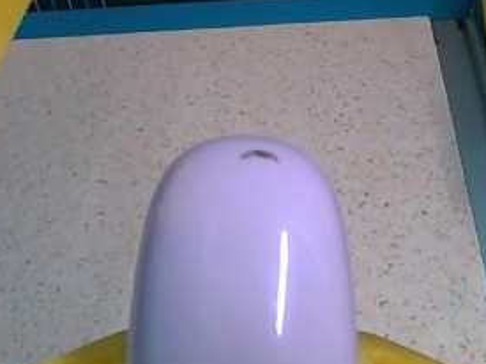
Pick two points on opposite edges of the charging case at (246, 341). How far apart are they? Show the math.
Physical size: about 2.0 cm
Edge pixels: (126, 341), (359, 341)
Apparent size = 359 - 126 = 233 px
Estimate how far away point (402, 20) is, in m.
0.607
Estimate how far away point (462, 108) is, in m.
0.519
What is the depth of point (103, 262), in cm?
43.3
